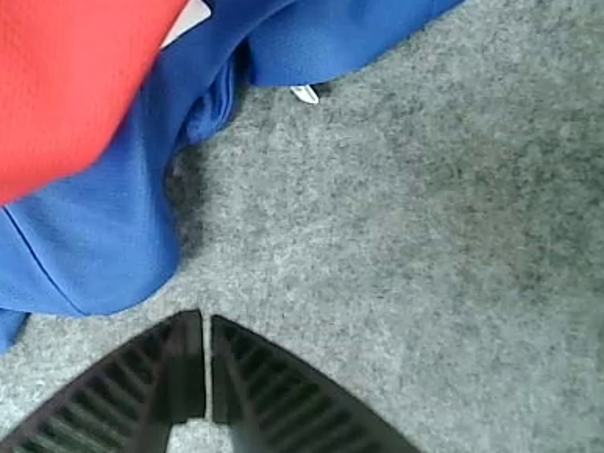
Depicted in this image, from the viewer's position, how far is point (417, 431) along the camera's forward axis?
0.743 feet

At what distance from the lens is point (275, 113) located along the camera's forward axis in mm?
232

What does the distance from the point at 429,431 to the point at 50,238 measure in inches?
5.18

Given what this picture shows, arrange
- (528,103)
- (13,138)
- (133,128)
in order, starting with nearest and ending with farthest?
(13,138) < (133,128) < (528,103)

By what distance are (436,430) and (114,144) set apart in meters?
0.132

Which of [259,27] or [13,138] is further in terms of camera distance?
[259,27]

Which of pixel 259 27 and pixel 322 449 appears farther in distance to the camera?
pixel 259 27

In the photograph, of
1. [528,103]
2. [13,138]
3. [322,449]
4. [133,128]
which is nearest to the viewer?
[322,449]

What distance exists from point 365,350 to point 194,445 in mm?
65

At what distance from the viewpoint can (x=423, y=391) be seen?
22.6 centimetres

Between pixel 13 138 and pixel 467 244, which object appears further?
pixel 467 244

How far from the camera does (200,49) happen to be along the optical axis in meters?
0.205

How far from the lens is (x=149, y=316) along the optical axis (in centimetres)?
23.5

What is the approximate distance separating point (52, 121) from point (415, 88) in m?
0.135

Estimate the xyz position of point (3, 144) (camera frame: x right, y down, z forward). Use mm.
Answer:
(-53, -15, 122)

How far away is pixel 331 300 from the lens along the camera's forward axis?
0.229 m

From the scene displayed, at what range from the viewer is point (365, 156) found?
0.750ft

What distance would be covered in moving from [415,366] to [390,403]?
14 mm

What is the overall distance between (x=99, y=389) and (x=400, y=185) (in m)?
0.141

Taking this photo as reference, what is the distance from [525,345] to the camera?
22.3cm

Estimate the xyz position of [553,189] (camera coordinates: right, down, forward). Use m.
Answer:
(0.076, -0.011, 0.223)

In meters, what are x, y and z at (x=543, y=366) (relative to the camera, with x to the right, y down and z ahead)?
(0.073, 0.042, 0.222)

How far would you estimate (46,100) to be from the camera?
12.1cm
